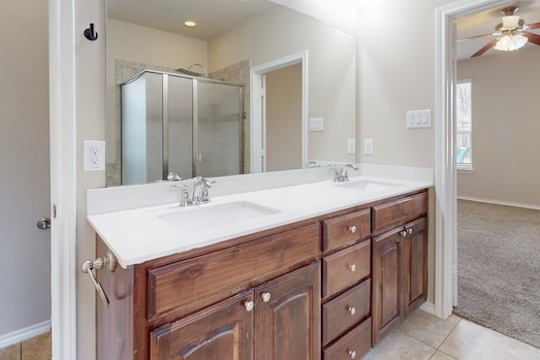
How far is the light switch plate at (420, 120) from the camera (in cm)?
194.1
